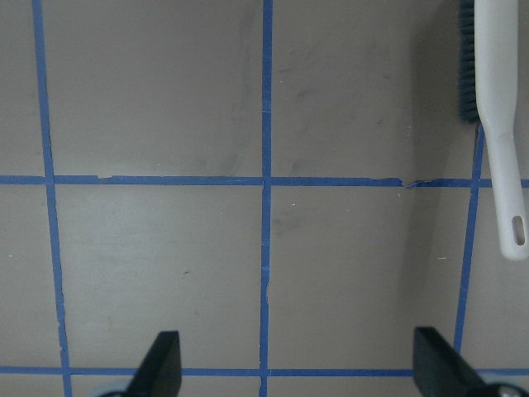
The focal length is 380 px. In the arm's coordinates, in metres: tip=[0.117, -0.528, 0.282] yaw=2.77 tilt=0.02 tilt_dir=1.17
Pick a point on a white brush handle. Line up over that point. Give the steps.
White brush handle: pixel (494, 16)
Going straight down, the gripper lands at: (277, 220)
Error right in the picture ≈ 0.204 m
Error up in the picture ≈ 0.204 m
Picture right, in the arm's axes = (cos(yaw), sin(yaw)) = (cos(2.77), sin(2.77)) = (-0.932, 0.363)
Picture up, in the arm's axes = (-sin(yaw), cos(yaw)) = (-0.363, -0.932)
Move = error right × picture right + error up × picture up = 0.204 × (-0.932, 0.363) + 0.204 × (-0.363, -0.932) = (-0.264, -0.116) m
Goal = tip + move = (0.117, -0.528) + (-0.264, -0.116) = (-0.147, -0.644) m
Length of the move = √((-0.264)² + (-0.116)²) = 0.288 m
Lined up before the move (within 0.02 m)? 0.288 ≥ 0.02, so no
